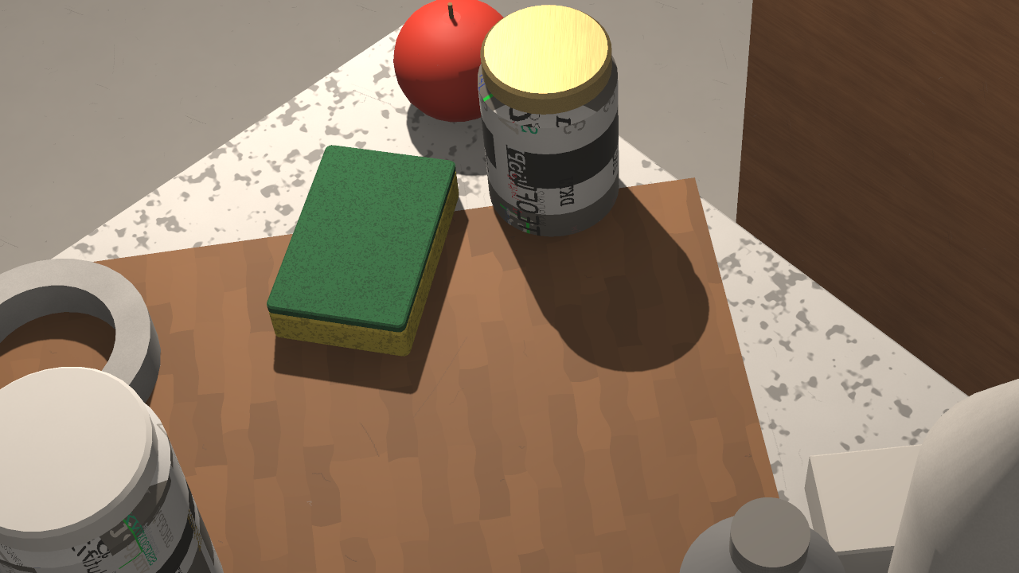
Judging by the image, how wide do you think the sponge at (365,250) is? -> ~3.1 inches
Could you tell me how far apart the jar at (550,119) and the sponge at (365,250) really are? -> ~4.9 inches
